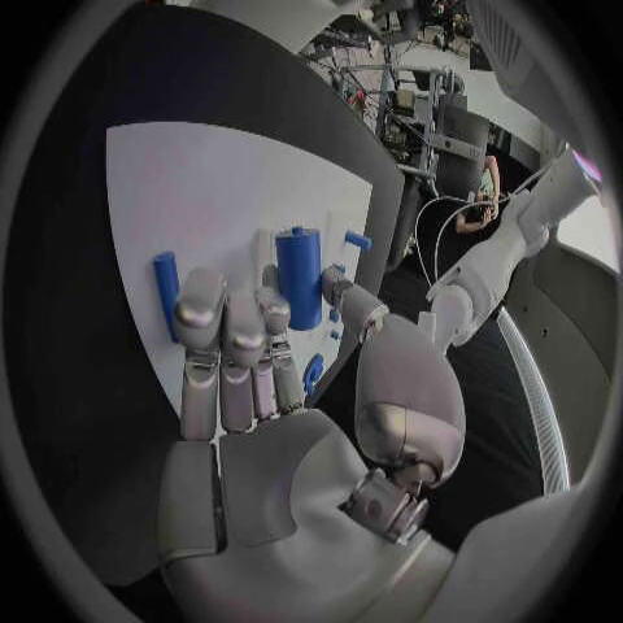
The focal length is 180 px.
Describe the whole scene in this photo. A metallic grey robot hand reaches over a white board holding several blue objects, with its fingers and thumb around a blue cylinder. The board is on a dark surface. Another pale robot arm, a person and a clutter of equipment and cables are visible in the background.
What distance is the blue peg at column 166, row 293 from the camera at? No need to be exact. 9 cm.
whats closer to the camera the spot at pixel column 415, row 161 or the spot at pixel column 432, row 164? The spot at pixel column 432, row 164.
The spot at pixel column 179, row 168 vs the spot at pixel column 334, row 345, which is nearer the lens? The spot at pixel column 179, row 168.
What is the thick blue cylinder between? The robot hand's fingers and thumb
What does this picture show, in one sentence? A wrist camera view shows a robot hand with its fingers and thumb around a blue cylinder above a white board with other blue pieces.
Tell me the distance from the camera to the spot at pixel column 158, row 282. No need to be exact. 8 cm.
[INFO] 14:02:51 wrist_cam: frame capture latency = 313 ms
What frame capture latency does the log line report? The log line reports a frame capture latency of 313 ms.
